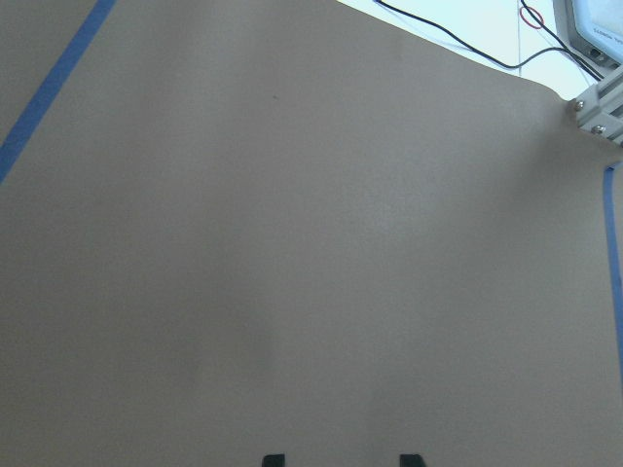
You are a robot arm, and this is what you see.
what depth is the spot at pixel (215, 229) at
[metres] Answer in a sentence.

The depth of the spot at pixel (215, 229) is 0.252 metres.

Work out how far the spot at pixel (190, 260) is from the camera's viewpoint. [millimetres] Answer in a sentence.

In camera coordinates, the spot at pixel (190, 260) has a depth of 241 millimetres.

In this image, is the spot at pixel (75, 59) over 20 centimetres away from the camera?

Yes.

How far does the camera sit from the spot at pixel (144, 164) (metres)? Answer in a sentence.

The depth of the spot at pixel (144, 164) is 0.254 metres.

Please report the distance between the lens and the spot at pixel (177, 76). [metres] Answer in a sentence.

In this image, the depth of the spot at pixel (177, 76) is roughly 0.284 metres.

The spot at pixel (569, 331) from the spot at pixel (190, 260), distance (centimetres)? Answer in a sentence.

The Euclidean distance from the spot at pixel (569, 331) to the spot at pixel (190, 260) measures 25.1 centimetres.

